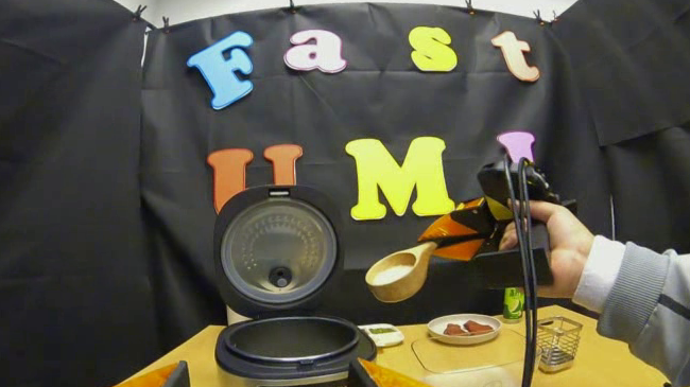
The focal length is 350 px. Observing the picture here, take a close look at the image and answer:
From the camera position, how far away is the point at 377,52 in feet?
3.689

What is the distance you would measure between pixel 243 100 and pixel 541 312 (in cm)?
124.2

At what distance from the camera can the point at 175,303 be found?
0.963 metres

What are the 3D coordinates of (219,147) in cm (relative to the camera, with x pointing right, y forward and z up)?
(-41.0, 105.7, 17.8)

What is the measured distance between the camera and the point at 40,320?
0.530m

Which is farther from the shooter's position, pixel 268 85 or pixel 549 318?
pixel 268 85

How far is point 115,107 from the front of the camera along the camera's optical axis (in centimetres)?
89.5

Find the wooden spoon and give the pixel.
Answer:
(401,275)

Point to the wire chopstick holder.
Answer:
(556, 342)

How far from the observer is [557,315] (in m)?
0.772

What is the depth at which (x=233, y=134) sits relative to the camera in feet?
3.507

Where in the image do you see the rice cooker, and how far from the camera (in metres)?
(287,369), 0.333 metres

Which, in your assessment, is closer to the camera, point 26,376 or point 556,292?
point 556,292

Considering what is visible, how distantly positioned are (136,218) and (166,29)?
0.916 m

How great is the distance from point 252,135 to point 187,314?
0.719 m

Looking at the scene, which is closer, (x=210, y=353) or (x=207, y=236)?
(x=210, y=353)

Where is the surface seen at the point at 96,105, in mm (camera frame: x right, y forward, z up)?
(-750, 812, 338)

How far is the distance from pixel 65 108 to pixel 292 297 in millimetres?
870

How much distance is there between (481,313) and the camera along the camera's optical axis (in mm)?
990

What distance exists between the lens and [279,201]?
1.740 ft
